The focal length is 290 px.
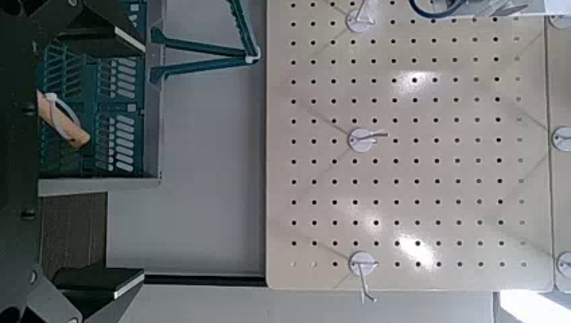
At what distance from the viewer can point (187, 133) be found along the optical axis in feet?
1.502

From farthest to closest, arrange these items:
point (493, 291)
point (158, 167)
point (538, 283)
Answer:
point (493, 291), point (538, 283), point (158, 167)

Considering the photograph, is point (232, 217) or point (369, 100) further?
point (232, 217)

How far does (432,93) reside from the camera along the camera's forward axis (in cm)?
41.3

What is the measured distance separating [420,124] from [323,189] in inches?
6.51

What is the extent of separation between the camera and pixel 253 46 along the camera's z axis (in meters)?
0.292

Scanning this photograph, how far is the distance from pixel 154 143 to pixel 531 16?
535 mm

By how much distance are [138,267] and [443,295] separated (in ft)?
1.546

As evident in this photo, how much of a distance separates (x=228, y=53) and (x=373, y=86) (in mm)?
211

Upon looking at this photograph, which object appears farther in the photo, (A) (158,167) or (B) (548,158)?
(B) (548,158)

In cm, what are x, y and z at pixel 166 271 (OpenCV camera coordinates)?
(-18.7, 16.8, 45.0)

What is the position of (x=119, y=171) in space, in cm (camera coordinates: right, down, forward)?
(-18.8, 0.9, 32.5)

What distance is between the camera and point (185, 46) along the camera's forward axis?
33.0 centimetres

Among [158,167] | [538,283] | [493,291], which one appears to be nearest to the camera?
[158,167]

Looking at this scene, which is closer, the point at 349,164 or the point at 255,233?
the point at 349,164

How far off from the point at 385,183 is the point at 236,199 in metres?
0.222

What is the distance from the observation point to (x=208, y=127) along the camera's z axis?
0.456 metres

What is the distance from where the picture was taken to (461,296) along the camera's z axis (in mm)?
433

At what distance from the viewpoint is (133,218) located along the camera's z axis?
1.501 ft

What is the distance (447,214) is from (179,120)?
0.422m

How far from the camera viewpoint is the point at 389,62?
41.8 cm

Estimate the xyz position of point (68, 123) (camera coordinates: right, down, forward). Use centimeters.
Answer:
(-22.5, -4.1, 29.6)

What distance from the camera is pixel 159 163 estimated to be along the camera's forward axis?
1.061 feet
